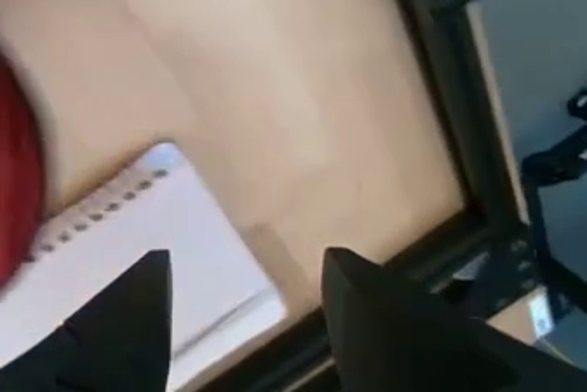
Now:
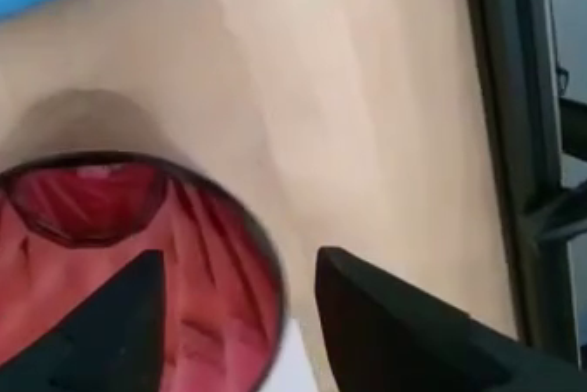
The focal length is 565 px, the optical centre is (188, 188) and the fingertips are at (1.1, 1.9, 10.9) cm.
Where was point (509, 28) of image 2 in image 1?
out of view
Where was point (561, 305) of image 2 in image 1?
[472, 82]
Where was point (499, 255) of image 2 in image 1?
[404, 48]
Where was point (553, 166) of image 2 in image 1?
out of view
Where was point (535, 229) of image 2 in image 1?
out of view
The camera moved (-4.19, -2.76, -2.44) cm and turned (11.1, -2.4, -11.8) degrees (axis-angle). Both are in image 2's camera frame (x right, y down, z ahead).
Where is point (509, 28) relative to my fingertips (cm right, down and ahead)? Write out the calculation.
In image 1: out of view, so can't triangulate
Depth ~ 21.9 cm
Right of the camera ~ 12.6 cm
Down from the camera ~ -6.3 cm
Offset = (right, down, depth) - fingertips = (12.6, -6.3, 21.9) - (1.1, 1.9, 10.9) = (11.5, -8.2, 11.0) cm
Is that point where the fingertips would close? no
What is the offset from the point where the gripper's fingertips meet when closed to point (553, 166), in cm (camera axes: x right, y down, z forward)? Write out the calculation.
In image 1: out of view, so can't triangulate
Depth ~ 24.5 cm
Right of the camera ~ 16.0 cm
Down from the camera ~ -1.0 cm
Offset = (right, down, depth) - fingertips = (16.0, -1.0, 24.5) - (1.1, 1.9, 10.9) = (14.9, -2.9, 13.6) cm
Is that point where the fingertips would close? no
